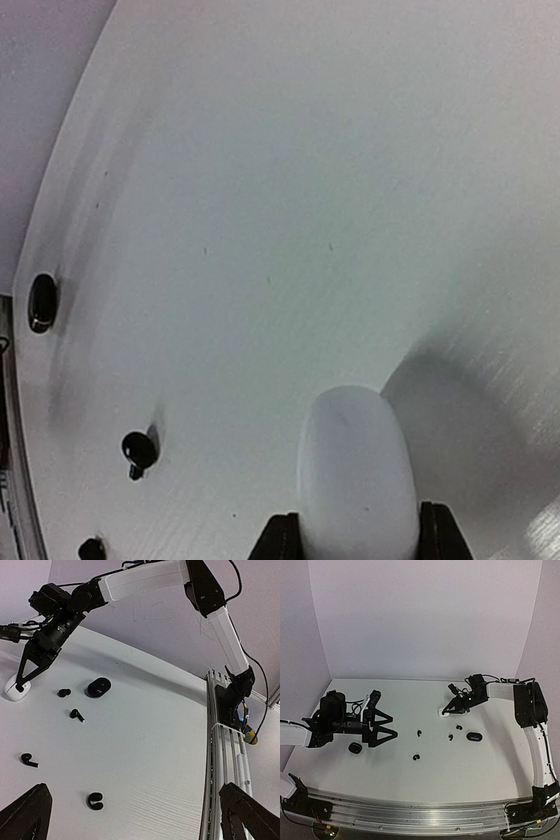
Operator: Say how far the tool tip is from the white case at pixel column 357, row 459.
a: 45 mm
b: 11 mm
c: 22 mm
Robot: c
